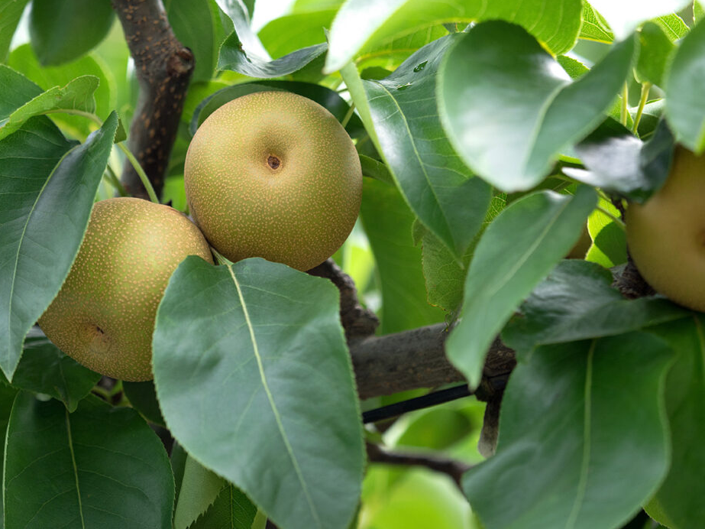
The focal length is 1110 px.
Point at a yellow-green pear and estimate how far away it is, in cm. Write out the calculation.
Location: (120, 285)
Edges: (84, 365), (157, 205)
Span in pixels = √((157 - 84)² + (365 - 205)²) = 176 px
True span ≈ 7.5 cm
Depth = focal length · true span / span in pixels = 1110 · 7.5 / 176 = 47.3 cm
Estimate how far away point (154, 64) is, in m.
0.590
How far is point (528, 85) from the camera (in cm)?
40.9
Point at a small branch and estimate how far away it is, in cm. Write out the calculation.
Location: (415, 361)
Edges: (352, 364), (513, 356)
Span in pixels = √((513 - 352)² + (364 - 356)²) = 161 px
True span ≈ 8.1 cm
Depth = focal length · true span / span in pixels = 1110 · 8.1 / 161 = 55.8 cm
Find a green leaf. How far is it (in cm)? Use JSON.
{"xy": [466, 1], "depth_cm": 42.5}
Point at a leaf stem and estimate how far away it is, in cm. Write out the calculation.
Location: (140, 172)
Edges: (121, 141), (157, 202)
Span in pixels = √((157 - 121)² + (202 - 141)²) = 71 px
True span ≈ 3.4 cm
Depth = focal length · true span / span in pixels = 1110 · 3.4 / 71 = 53.2 cm
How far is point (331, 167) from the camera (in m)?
0.485
